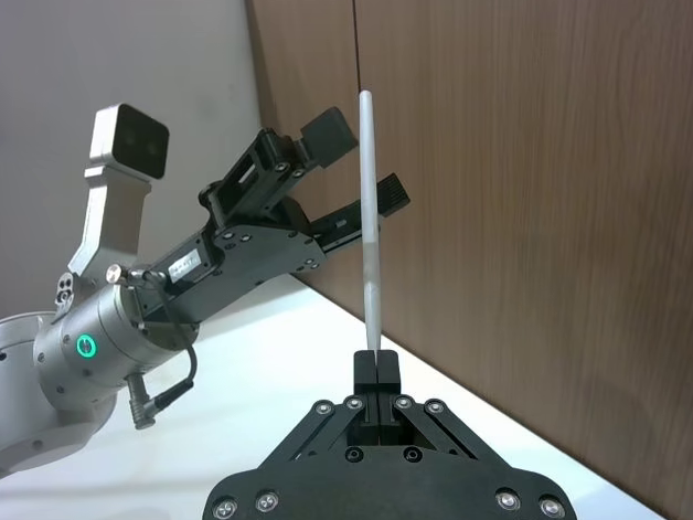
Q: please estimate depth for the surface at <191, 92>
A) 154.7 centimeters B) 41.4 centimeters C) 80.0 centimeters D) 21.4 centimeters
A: C
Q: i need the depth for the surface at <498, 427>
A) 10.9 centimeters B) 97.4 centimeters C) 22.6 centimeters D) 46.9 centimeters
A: D
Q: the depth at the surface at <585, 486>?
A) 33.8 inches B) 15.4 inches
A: B
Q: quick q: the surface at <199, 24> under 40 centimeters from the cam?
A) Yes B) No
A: B
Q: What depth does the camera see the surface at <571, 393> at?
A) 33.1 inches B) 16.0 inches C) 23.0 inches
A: B
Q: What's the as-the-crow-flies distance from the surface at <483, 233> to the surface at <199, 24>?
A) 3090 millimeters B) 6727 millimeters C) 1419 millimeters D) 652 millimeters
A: D
